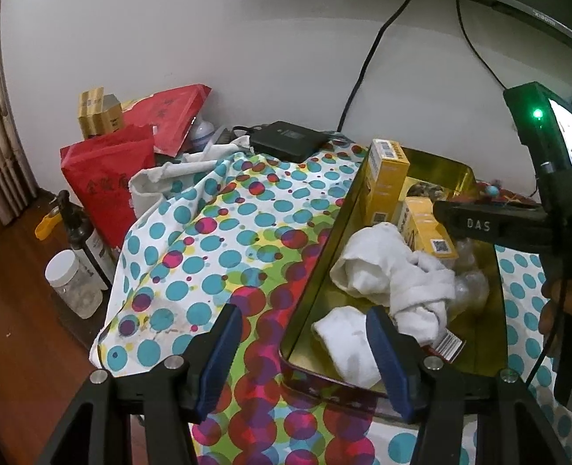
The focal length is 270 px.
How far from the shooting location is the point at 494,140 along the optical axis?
343 millimetres

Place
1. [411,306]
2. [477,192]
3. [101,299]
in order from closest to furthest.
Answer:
[411,306], [477,192], [101,299]

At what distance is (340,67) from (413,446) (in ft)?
1.647

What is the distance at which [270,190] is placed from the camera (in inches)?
14.18

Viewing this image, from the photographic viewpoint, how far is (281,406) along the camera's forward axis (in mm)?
165

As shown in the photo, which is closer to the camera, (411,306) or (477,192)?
(411,306)

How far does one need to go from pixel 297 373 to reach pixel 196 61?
1.923 ft

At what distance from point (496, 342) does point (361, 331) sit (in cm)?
10.9

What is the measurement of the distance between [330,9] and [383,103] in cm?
18.8

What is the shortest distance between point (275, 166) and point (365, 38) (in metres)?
0.261

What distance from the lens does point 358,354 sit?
0.148 m

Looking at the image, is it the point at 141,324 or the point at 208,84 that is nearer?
the point at 141,324

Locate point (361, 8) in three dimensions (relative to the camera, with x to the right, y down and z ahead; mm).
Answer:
(111, -354, 305)

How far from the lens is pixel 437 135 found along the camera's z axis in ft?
1.282

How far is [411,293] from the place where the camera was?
15.5cm

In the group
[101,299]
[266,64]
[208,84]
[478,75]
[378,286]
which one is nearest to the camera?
[378,286]

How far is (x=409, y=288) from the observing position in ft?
0.516

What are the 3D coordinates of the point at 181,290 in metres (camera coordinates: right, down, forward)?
(-0.101, 0.055, 0.244)

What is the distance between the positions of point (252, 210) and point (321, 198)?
0.090 m

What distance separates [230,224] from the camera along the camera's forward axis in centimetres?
31.2

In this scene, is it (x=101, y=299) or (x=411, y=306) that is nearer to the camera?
(x=411, y=306)

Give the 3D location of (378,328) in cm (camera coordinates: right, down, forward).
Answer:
(3.6, 3.8, 9.7)

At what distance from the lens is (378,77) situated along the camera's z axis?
0.375 m
